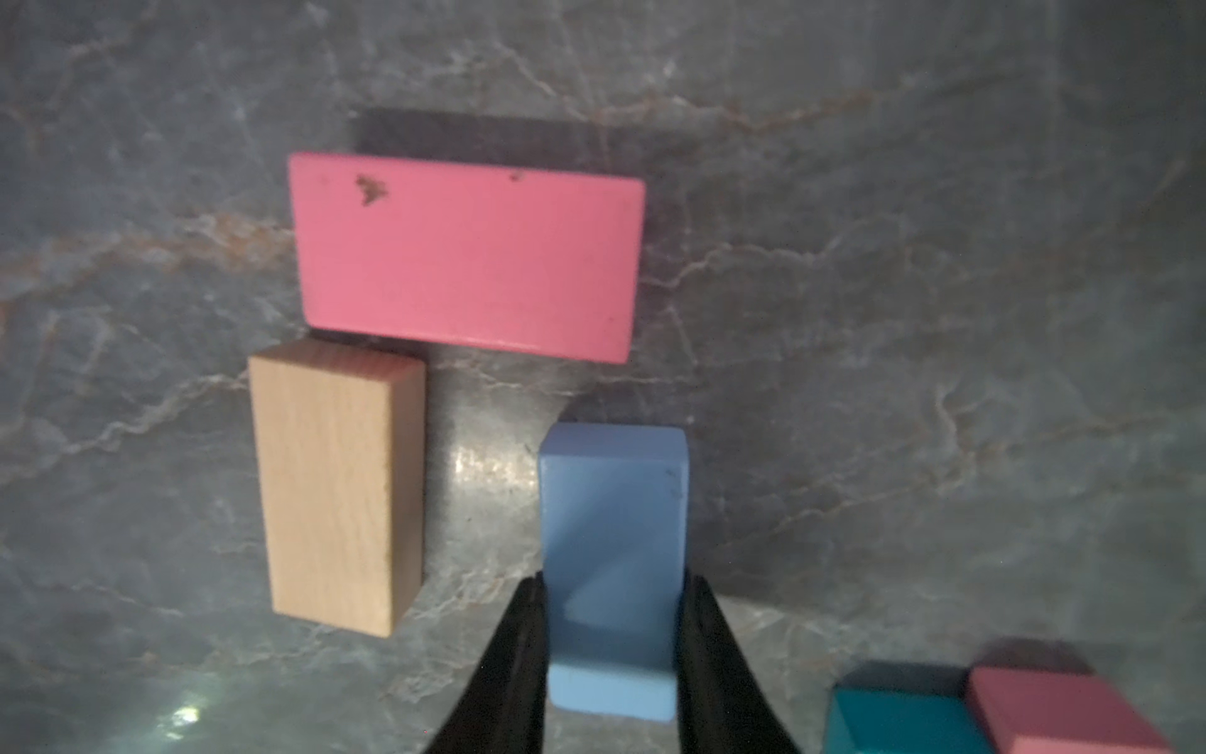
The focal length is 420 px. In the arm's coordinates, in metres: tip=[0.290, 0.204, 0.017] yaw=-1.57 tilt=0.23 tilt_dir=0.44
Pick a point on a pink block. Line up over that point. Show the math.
Pink block: at (467, 255)
Going straight down, the gripper lands at: (606, 609)
Gap right in the image: about -0.023 m
Gap up in the image: about 0.072 m
Image right, in the arm's axes = (cos(yaw), sin(yaw)) = (cos(-1.57), sin(-1.57)) = (0.001, -1.000)
Image up, in the arm's axes = (-sin(yaw), cos(yaw)) = (1.000, 0.001)
Move = gap right * image right + gap up * image up = -0.023 * (0.001, -1.000) + 0.072 * (1.000, 0.001) = (0.072, 0.023) m
Goal = tip + move = (0.290, 0.204) + (0.072, 0.023) = (0.362, 0.227) m
Length of the move = sqrt(0.072^2 + 0.023^2) = 0.076 m
Lined up already (within 0.02 m)? 0.076 >= 0.02, so no
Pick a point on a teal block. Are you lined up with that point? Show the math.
Teal block: at (877, 721)
Going straight down, the gripper lands at: (606, 609)
Gap right in the image: about 0.063 m
Gap up in the image: about -0.026 m
Image right, in the arm's axes = (cos(yaw), sin(yaw)) = (cos(-1.57), sin(-1.57)) = (0.001, -1.000)
Image up, in the arm's axes = (-sin(yaw), cos(yaw)) = (1.000, 0.001)
Move = gap right * image right + gap up * image up = 0.063 * (0.001, -1.000) + (-0.026) * (1.000, 0.001) = (-0.026, -0.063) m
Goal = tip + move = (0.290, 0.204) + (-0.026, -0.063) = (0.264, 0.141) m
Length of the move = sqrt((-0.026)^2 + (-0.063)^2) = 0.068 m
Lined up (within 0.02 m)? 0.068 >= 0.02, so no
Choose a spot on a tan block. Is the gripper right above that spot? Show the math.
Tan block: at (336, 399)
Going straight down, the gripper lands at: (606, 609)
Gap right in the image: about -0.052 m
Gap up in the image: about 0.046 m
Image right, in the arm's axes = (cos(yaw), sin(yaw)) = (cos(-1.57), sin(-1.57)) = (0.001, -1.000)
Image up, in the arm's axes = (-sin(yaw), cos(yaw)) = (1.000, 0.001)
Move = gap right * image right + gap up * image up = -0.052 * (0.001, -1.000) + 0.046 * (1.000, 0.001) = (0.046, 0.052) m
Goal = tip + move = (0.290, 0.204) + (0.046, 0.052) = (0.336, 0.256) m
Length of the move = sqrt(0.046^2 + 0.052^2) = 0.069 m
Lined up (within 0.02 m)? 0.069 >= 0.02, so no
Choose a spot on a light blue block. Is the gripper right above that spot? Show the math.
Light blue block: at (613, 469)
Going straight down, the gripper lands at: (606, 609)
Gap right in the image: about 0.002 m
Gap up in the image: about 0.034 m
Image right, in the arm's axes = (cos(yaw), sin(yaw)) = (cos(-1.57), sin(-1.57)) = (0.001, -1.000)
Image up, in the arm's axes = (-sin(yaw), cos(yaw)) = (1.000, 0.001)
Move = gap right * image right + gap up * image up = 0.002 * (0.001, -1.000) + 0.034 * (1.000, 0.001) = (0.034, -0.002) m
Goal = tip + move = (0.290, 0.204) + (0.034, -0.002) = (0.324, 0.202) m
Length of the move = sqrt(0.034^2 + (-0.002)^2) = 0.034 m
Lined up (within 0.02 m)? 0.034 >= 0.02, so no
